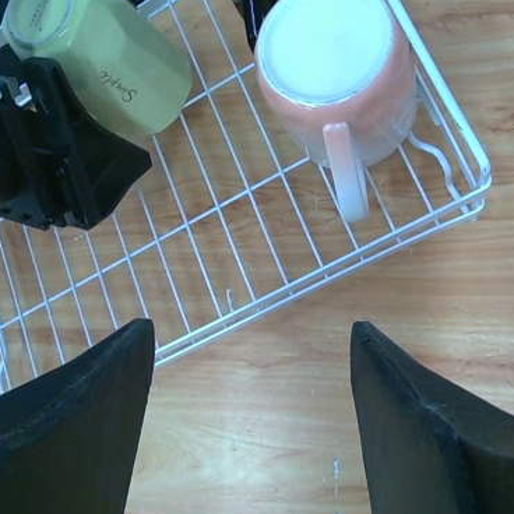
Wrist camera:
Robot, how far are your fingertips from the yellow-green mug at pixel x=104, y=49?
Approximately 23.3 cm
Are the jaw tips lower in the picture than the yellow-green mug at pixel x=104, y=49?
Yes
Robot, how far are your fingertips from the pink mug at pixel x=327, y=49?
Approximately 18.9 cm
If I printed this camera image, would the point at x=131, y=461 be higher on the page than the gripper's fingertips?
No
